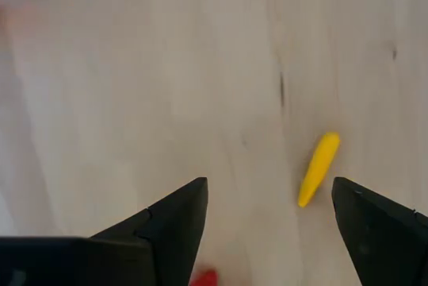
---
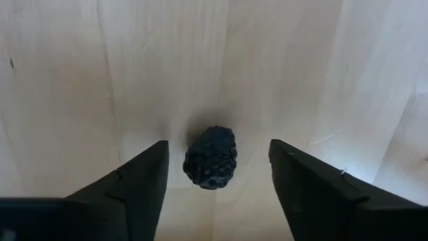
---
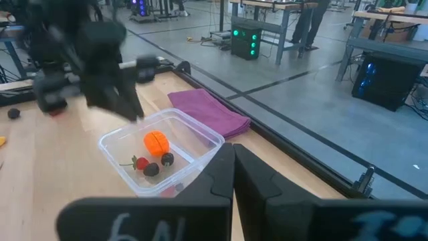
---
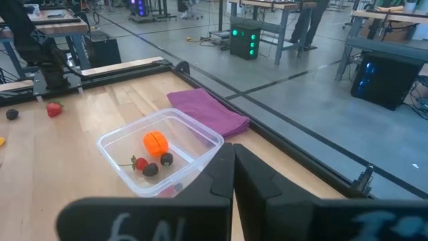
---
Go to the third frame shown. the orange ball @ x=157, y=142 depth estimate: 41.0 cm.
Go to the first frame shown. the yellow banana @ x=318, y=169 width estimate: 1.7 cm.
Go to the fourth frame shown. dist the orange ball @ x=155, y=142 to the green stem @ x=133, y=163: 5.4 cm.
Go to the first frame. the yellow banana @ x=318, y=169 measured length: 6.8 cm.
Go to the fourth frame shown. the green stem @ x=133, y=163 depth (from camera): 39.7 cm.
